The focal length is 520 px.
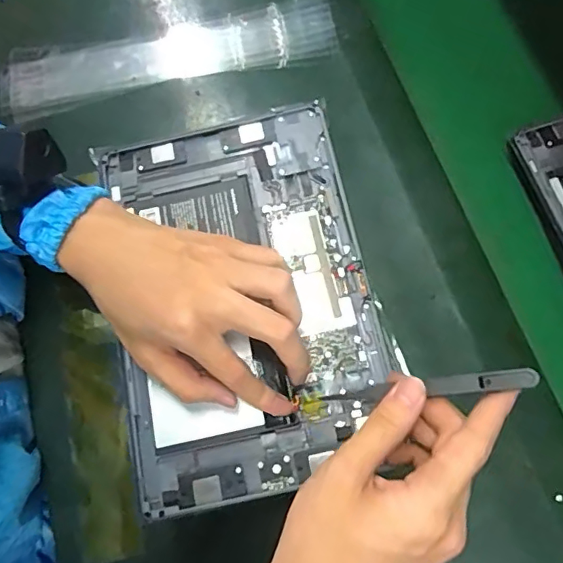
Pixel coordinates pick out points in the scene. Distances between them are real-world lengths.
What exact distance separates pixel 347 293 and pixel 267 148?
0.123m

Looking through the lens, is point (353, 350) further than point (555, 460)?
No

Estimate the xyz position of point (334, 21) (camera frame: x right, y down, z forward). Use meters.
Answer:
(0.053, -0.257, 0.509)

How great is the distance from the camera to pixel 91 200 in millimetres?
320

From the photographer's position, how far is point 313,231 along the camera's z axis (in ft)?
1.163

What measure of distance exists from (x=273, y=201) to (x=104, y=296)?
133mm

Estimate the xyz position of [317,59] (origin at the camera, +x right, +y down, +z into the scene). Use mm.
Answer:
(36, -217, 504)

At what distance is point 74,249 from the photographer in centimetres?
31.0

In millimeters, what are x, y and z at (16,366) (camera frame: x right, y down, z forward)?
(-206, 66, 401)

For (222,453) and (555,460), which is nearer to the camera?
(222,453)

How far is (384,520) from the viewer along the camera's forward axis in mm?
230

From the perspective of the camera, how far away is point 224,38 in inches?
20.32

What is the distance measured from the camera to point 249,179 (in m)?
0.371

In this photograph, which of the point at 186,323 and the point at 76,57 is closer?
the point at 186,323

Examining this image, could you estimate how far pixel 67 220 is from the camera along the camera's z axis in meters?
0.311

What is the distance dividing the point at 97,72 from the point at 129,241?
29.9cm

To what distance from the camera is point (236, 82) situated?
50.4 cm

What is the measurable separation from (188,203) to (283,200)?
0.068 meters

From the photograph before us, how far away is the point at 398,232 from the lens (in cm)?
44.7

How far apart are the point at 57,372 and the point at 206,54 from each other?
0.336 metres

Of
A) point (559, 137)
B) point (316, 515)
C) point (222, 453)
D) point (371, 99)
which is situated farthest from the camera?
point (371, 99)

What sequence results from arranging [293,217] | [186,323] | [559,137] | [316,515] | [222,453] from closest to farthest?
[316,515]
[186,323]
[222,453]
[293,217]
[559,137]

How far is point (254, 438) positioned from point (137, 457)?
0.074 meters
